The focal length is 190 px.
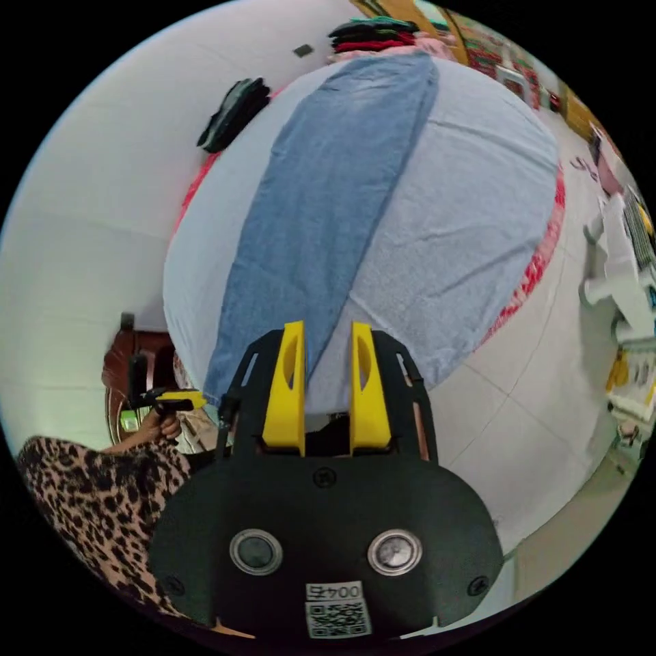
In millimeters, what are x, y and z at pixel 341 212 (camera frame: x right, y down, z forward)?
(25, -185, 261)

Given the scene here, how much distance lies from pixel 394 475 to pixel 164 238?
1.63 metres

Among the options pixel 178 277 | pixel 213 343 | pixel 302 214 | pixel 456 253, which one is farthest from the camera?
pixel 178 277

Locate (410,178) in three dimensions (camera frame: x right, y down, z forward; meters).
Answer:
(0.117, -0.211, 0.195)

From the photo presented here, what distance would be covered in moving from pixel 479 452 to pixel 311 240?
1.41 metres

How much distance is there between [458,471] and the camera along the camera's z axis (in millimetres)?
847

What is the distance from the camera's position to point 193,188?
2.538 feet

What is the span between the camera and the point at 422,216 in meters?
0.21

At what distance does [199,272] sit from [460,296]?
66.3cm

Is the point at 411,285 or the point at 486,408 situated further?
the point at 486,408

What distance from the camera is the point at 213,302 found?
1.516ft

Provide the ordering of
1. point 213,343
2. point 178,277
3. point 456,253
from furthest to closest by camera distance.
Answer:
point 178,277, point 213,343, point 456,253

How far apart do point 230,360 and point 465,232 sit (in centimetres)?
46.1

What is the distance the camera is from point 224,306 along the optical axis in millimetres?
411

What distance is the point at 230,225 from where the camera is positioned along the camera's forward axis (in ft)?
1.44

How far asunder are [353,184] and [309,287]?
181 millimetres

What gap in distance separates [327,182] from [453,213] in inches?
7.89

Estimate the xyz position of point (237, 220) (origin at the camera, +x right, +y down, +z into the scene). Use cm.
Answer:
(-23.0, -29.4, 42.3)

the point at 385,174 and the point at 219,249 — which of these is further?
the point at 219,249

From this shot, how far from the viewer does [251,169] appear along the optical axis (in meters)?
0.39

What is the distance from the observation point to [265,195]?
1.100 feet

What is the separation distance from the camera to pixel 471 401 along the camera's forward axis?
88.6 cm

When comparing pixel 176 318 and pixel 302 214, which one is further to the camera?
pixel 176 318
